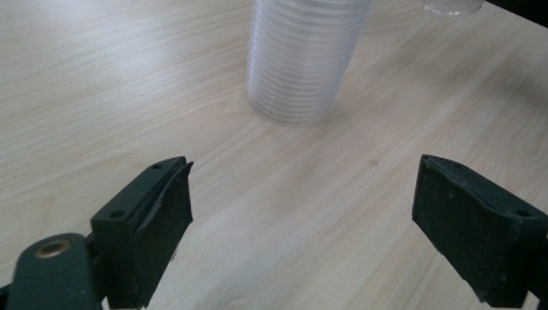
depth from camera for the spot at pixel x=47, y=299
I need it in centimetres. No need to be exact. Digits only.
5
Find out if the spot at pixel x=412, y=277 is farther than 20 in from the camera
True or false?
False.
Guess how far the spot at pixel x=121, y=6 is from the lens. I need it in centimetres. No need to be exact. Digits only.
29
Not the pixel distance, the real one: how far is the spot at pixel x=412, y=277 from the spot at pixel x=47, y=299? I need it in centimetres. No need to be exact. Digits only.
17
